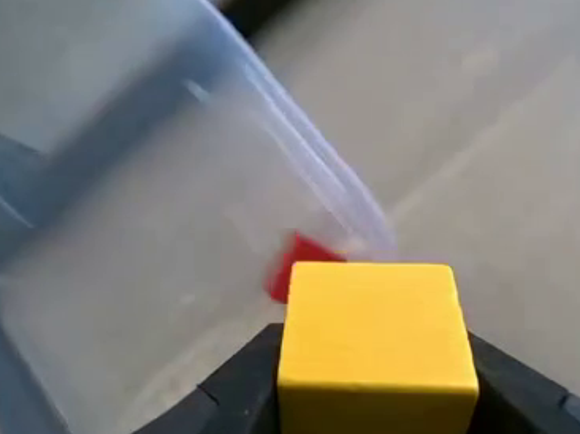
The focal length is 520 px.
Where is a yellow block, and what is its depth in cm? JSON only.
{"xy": [376, 368], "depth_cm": 7.7}
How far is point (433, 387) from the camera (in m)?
0.07
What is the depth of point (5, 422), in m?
0.24
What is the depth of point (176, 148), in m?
0.26
